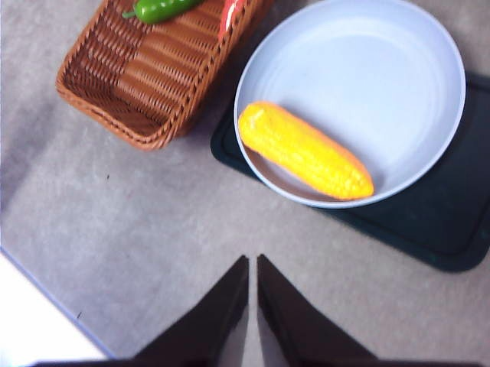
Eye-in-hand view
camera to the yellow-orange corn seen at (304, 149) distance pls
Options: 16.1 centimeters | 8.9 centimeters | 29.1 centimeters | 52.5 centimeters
29.1 centimeters
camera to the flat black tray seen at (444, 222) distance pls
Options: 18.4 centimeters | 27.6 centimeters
27.6 centimeters
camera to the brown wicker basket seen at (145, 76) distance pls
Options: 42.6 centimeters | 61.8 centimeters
42.6 centimeters
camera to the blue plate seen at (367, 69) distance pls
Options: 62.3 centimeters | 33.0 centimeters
33.0 centimeters
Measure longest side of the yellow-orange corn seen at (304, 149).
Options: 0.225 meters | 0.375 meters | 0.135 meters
0.135 meters
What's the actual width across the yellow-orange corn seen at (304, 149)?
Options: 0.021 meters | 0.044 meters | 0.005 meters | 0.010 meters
0.044 meters
